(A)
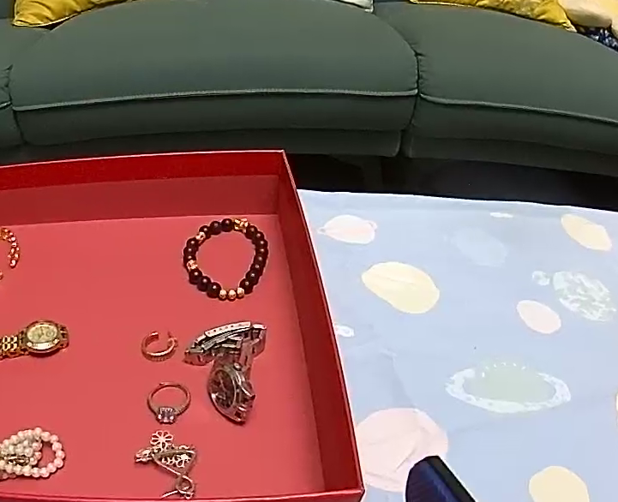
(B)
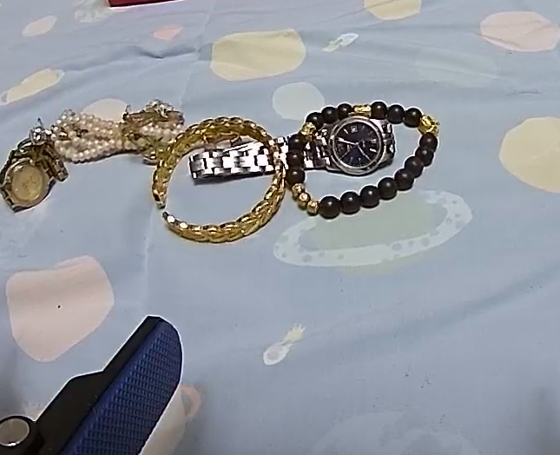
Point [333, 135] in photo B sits 21.7 cm from the camera.
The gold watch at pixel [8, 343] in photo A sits 23.9 cm from the camera.
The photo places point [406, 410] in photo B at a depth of 15.3 cm.
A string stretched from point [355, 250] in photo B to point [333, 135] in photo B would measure 5.3 cm.
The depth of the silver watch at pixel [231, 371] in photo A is 22.4 cm.
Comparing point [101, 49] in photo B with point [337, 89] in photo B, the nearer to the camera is point [337, 89] in photo B.
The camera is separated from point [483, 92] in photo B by 23.4 cm.
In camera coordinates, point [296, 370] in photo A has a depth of 25.4 cm.
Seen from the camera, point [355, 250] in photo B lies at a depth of 19.3 cm.
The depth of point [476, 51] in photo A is 89.7 cm.
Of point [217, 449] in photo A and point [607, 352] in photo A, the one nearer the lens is point [217, 449] in photo A.
